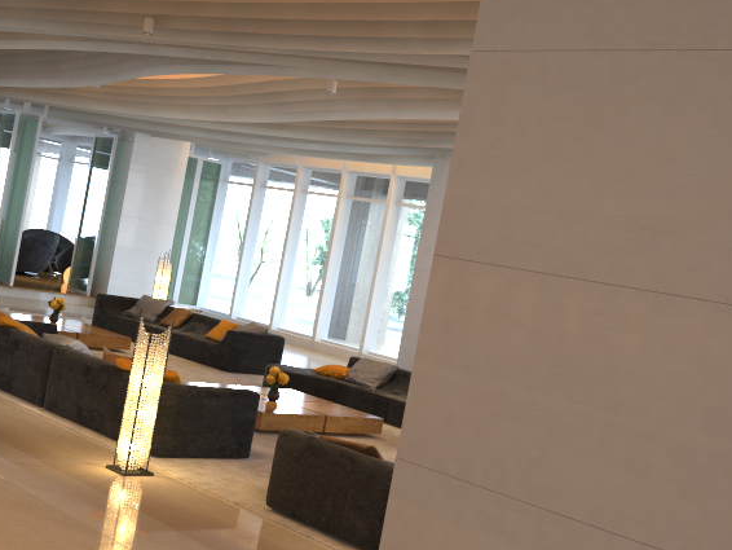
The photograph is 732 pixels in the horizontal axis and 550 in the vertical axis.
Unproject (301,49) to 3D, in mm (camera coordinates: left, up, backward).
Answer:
(550, 1965, -10189)

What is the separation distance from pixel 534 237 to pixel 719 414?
77 centimetres

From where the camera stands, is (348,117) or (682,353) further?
(348,117)

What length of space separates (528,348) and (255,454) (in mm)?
7144

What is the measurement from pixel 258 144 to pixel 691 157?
57.9 feet

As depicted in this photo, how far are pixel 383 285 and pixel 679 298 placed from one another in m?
18.3

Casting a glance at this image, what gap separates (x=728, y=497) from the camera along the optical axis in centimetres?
264

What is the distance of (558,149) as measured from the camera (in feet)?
10.4

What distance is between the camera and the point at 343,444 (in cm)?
771

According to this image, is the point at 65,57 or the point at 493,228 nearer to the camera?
the point at 493,228

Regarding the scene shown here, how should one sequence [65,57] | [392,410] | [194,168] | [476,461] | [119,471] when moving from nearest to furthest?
[476,461] < [119,471] < [392,410] < [65,57] < [194,168]

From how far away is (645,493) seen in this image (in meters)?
2.81

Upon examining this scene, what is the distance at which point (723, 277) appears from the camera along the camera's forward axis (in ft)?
8.94

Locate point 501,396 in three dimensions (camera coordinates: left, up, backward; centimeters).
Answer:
(-38, -34, -320)

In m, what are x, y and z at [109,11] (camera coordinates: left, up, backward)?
(2.35, 2.43, -10.93)

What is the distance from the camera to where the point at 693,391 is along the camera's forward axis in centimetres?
274

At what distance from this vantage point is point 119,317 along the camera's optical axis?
710 inches

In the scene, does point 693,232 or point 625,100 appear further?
point 625,100

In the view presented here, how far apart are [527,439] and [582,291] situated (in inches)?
17.1

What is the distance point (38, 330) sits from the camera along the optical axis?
12.2 m

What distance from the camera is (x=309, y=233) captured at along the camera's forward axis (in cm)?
2288

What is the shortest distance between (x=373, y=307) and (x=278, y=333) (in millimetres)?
2661

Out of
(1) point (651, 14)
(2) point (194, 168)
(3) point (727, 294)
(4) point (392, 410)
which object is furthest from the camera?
(2) point (194, 168)
